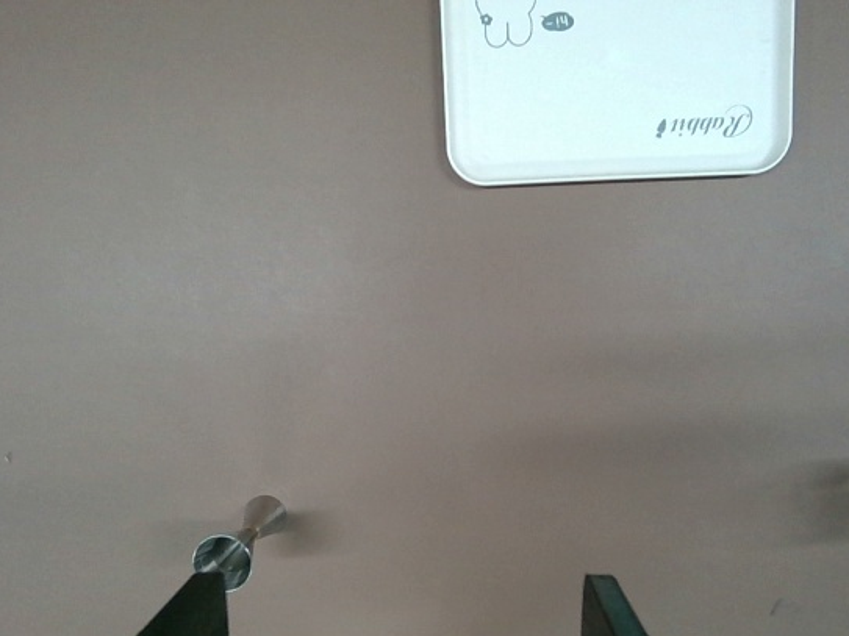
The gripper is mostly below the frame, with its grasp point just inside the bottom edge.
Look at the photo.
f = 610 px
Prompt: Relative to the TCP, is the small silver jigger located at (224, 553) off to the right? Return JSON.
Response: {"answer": false}

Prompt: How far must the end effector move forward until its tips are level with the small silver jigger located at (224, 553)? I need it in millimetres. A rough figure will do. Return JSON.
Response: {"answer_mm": 315}

